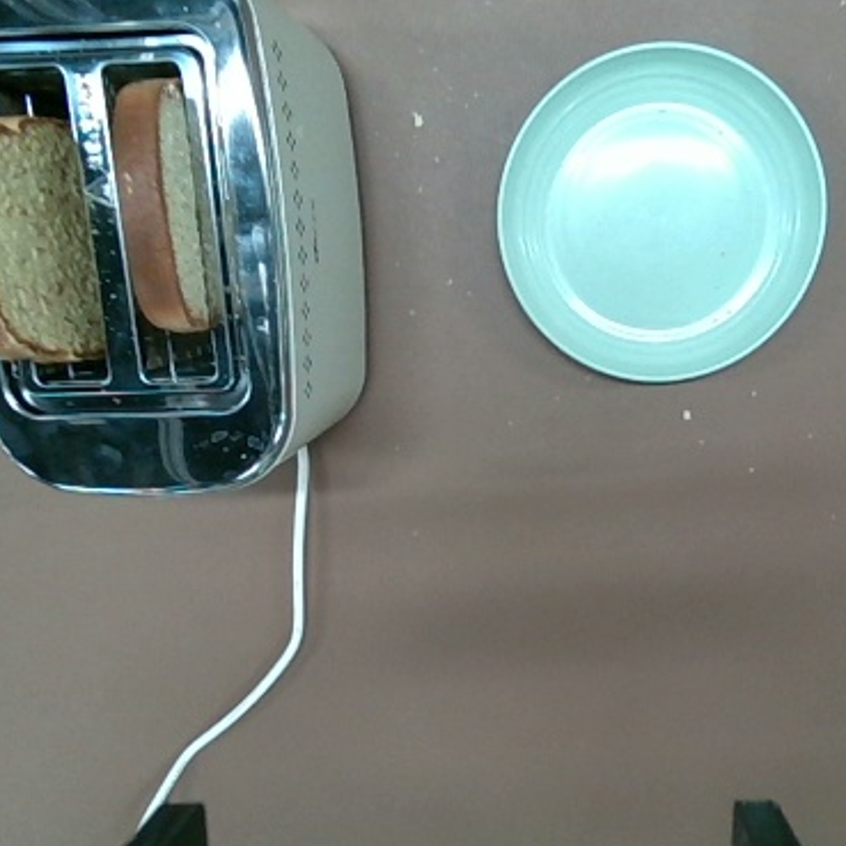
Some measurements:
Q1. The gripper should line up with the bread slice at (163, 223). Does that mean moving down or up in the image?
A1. up

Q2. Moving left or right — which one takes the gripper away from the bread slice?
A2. right

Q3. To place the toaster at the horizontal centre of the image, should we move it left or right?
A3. right

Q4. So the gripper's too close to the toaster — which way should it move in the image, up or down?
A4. down

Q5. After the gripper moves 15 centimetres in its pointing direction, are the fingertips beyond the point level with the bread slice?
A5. No

